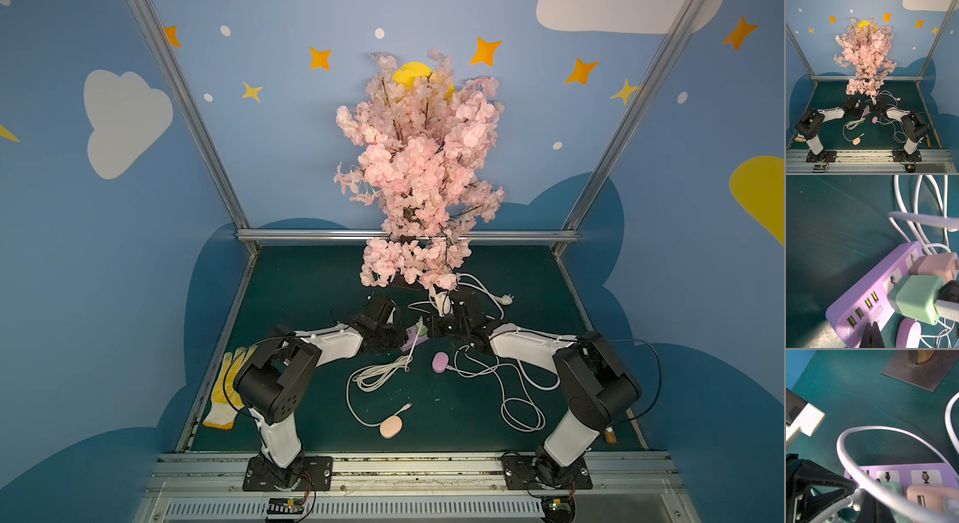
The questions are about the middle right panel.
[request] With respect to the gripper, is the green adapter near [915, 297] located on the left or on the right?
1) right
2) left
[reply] 1)
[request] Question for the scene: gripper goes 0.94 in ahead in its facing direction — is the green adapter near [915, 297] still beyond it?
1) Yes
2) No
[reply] 2)
